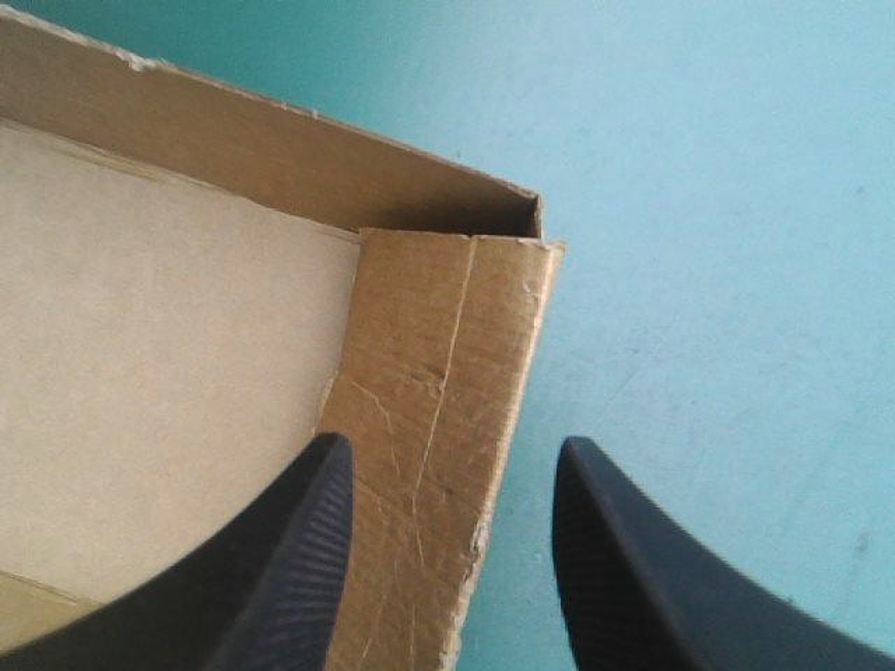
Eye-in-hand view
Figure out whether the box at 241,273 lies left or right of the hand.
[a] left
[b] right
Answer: a
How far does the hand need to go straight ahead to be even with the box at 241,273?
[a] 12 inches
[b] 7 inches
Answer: b
